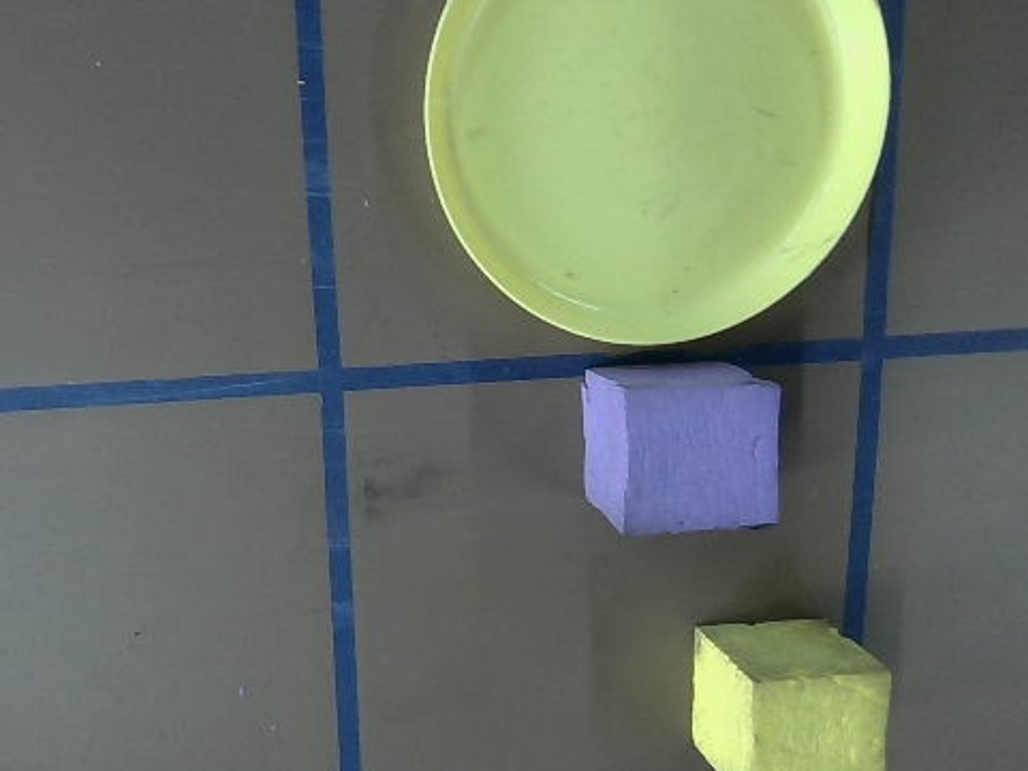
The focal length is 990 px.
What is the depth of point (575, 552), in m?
0.451
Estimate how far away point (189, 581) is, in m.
0.443
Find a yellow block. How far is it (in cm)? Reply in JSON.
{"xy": [791, 697], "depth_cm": 40.7}
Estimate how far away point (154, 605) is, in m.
0.445
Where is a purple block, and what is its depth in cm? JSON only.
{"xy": [682, 438], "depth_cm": 37.9}
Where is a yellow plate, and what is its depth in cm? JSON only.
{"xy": [655, 120], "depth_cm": 40.5}
